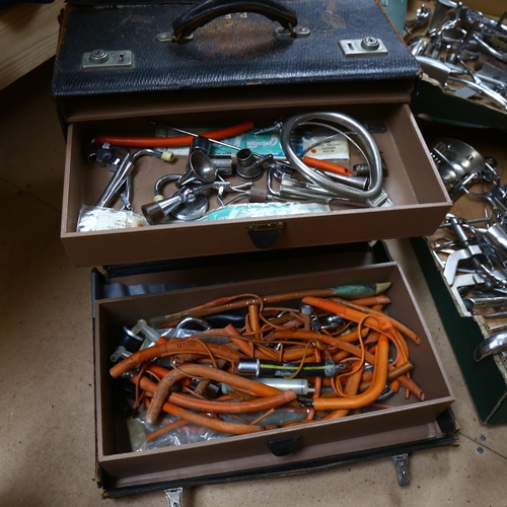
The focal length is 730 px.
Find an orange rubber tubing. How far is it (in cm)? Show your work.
Pixel: (220, 406)
Edges: (131, 381), (293, 400)
Size in the image = √((293 - 131)² + (400 - 381)²) = 163 px
True size ≈ 18.9 cm
Depth = focal length · true size / size in the image = 730 · 18.9 / 163 = 84.6 cm
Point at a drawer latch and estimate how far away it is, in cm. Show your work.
Pixel: (265, 233)
Edges: (248, 235), (283, 230)
Size in the image = √((283 - 248)² + (235 - 230)²) = 35 px
True size ≈ 3.7 cm
Depth = focal length · true size / size in the image = 730 · 3.7 / 35 = 77.2 cm
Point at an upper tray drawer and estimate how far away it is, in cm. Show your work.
Pixel: (237, 234)
Edges: (64, 198), (435, 173)
Size in the image = √((435 - 64)² + (198 - 173)²) = 372 px
True size ≈ 40.8 cm
Depth = focal length · true size / size in the image = 730 · 40.8 / 372 = 80.1 cm
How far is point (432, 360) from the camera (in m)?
0.874
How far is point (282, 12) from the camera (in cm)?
79.5
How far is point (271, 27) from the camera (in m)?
0.850
